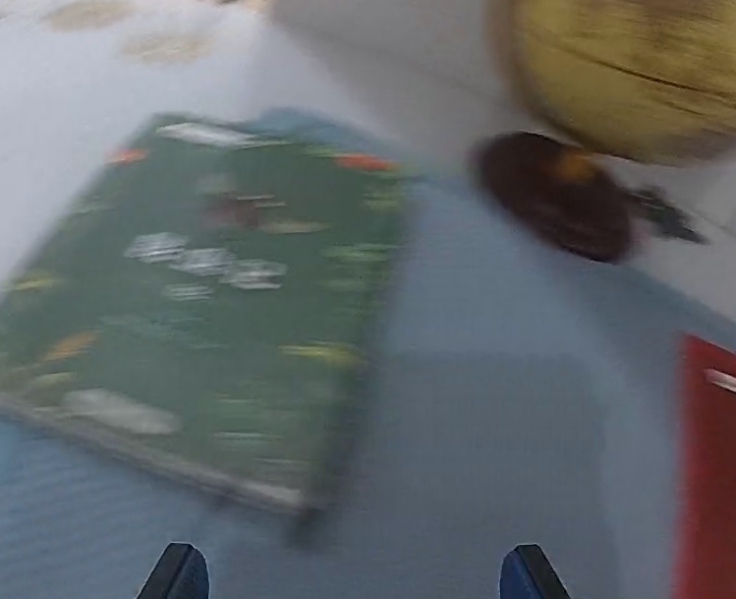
How far away does the spot at (675,584) sit from the point where this was shot, in meters? Return JSON. -> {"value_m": 0.238}
Which sits closer to the camera, the spot at (77,75) or the spot at (359,395), in this frame? Return JSON. -> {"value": "spot at (359,395)"}
Depth ordering question: the spot at (617,334) in front of the spot at (339,411) relative to the camera? Return JSON. -> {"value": false}
